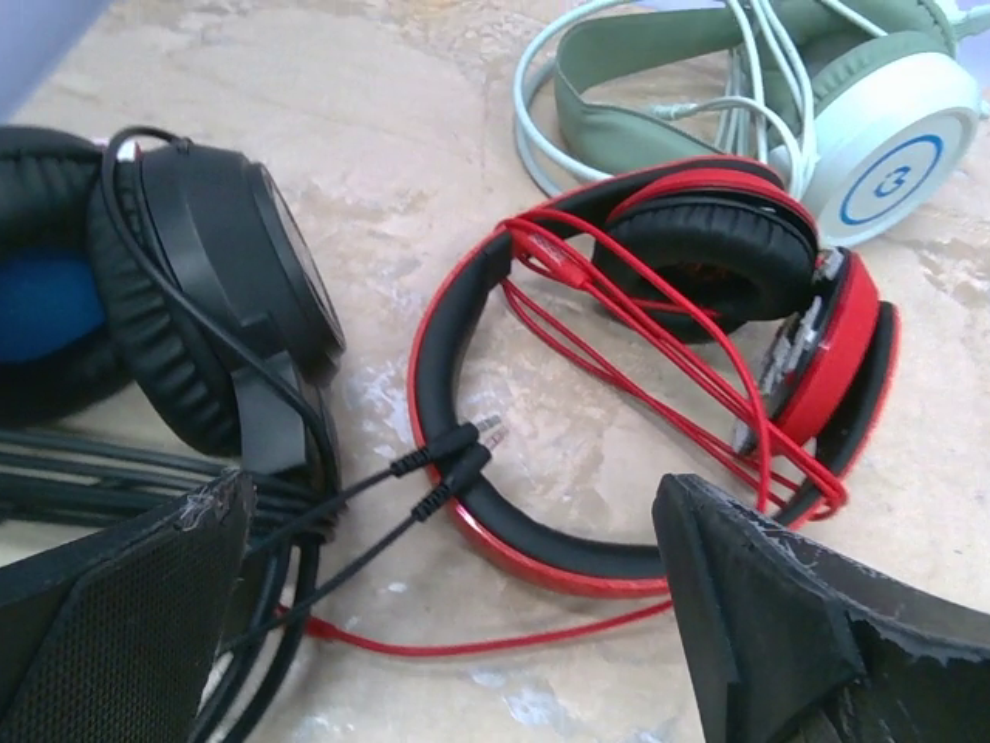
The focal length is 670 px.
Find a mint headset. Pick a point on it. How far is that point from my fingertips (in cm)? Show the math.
Where the fingertips would meet: pixel (468, 490), depth ≈ 14.8 cm
Mint headset: pixel (860, 96), depth ≈ 27.9 cm
Ahead = object depth − fingertip depth = 27.9 − 14.8 = 13.1 cm
Right of the fingertips ≈ 15.9 cm
Down from the fingertips ≈ -14.4 cm
Straight-line distance = √(ahead² + right² + down²) = √(13.1² + 15.9² + (-14.4)²) = 25.1 cm
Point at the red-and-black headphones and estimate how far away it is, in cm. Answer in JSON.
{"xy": [709, 256], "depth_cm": 24.4}
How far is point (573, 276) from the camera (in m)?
0.250
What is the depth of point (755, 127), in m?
0.297
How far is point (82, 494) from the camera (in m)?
0.201
